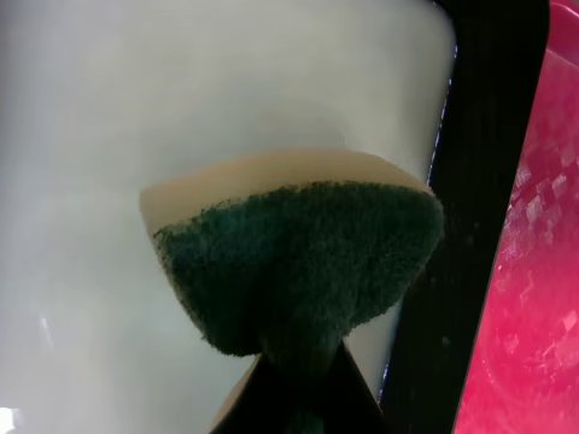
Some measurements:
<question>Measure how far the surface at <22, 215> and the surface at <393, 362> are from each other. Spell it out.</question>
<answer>fifteen centimetres</answer>
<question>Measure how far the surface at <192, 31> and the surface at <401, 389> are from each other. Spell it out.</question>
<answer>seventeen centimetres</answer>
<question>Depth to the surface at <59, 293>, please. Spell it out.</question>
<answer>thirteen centimetres</answer>
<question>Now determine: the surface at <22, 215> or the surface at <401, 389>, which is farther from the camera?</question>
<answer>the surface at <401, 389></answer>
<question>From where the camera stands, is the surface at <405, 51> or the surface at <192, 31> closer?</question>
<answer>the surface at <192, 31></answer>
